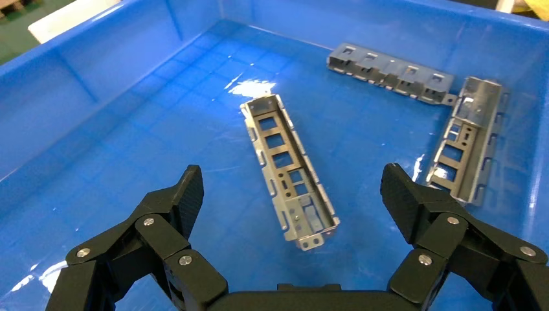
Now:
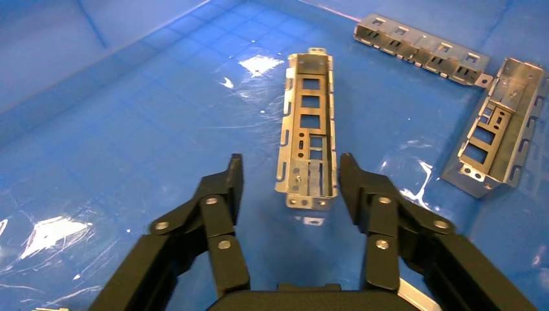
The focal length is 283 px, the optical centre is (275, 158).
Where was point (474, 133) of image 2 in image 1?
[443, 152]
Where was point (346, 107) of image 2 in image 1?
[324, 138]
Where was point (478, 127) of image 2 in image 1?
[447, 145]
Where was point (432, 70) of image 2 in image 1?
[402, 93]
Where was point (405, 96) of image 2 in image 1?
[379, 121]
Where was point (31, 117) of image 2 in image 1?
[34, 178]
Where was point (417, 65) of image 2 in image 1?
[388, 88]
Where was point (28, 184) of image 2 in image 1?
[38, 245]
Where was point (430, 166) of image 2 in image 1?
hidden
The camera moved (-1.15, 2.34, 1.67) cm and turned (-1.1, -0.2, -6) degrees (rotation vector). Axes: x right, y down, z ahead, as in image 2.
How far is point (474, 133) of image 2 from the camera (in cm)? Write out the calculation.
Match in image 1: (443, 152)
Lens distortion: small
Without the rotation = (443, 152) rotated by (1.1, 0.2, 6) degrees = (444, 164)
Parallax in y = 164 - 133 = 31 px
Pixels from centre = 164 - 158 = 6 px
Depth = (focal length · move down - pixels from centre · move ahead) / parallax = (283 · 2.34 - 6 · 1.67) / 31 = (662.22 - 10.02) / 31 = 652.2 / 31 = 21.0 cm
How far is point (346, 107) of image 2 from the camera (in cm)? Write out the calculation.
Match in image 1: (324, 138)
Lens distortion: small
Without the rotation = (324, 138) rotated by (1.1, 0.2, 6) degrees = (327, 138)
Parallax in y = 138 - 107 = 31 px
Pixels from centre = 138 - 158 = -20 px
Depth = (focal length · move down - pixels from centre · move ahead) / parallax = (283 · 2.34 - (-20) · 1.67) / 31 = (662.22 - (-33.4)) / 31 = 695.62 / 31 = 22.4 cm
